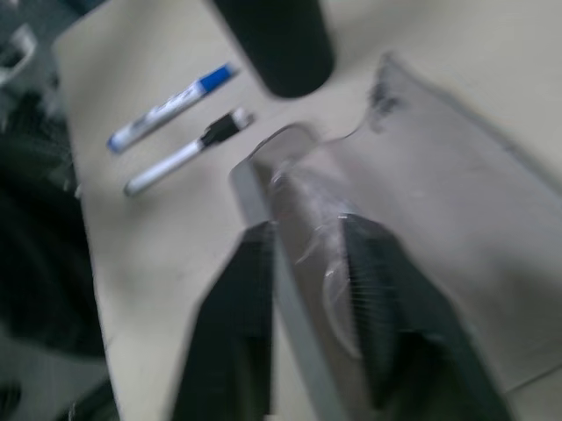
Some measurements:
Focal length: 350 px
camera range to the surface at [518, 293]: 14cm
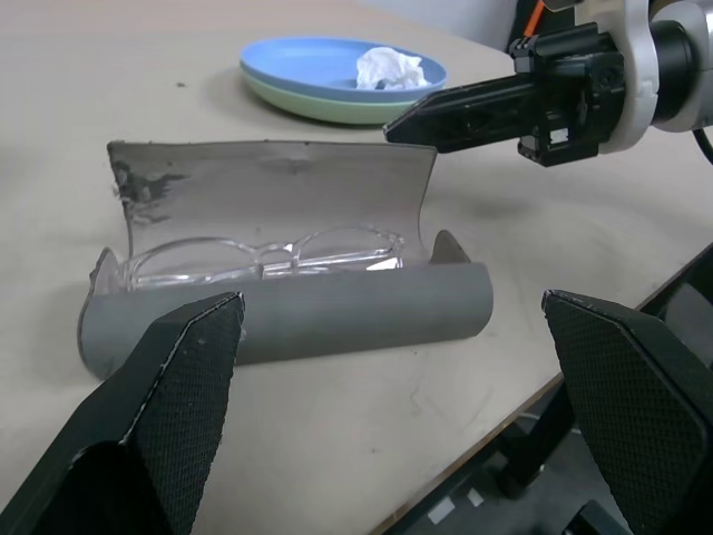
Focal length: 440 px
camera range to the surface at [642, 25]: 19cm
